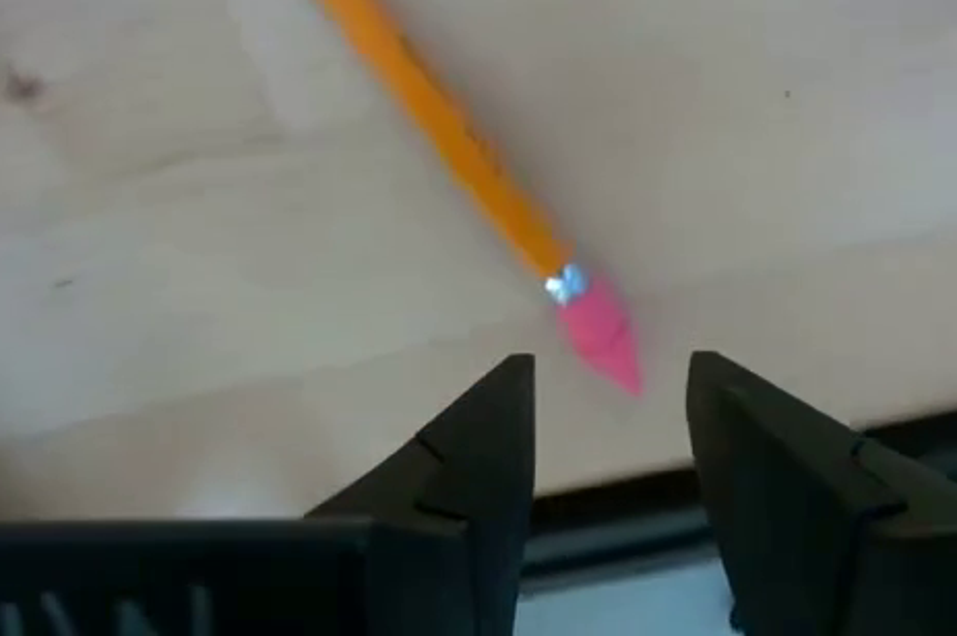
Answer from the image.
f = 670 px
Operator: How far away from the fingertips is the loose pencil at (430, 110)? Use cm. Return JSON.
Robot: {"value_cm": 5.6}
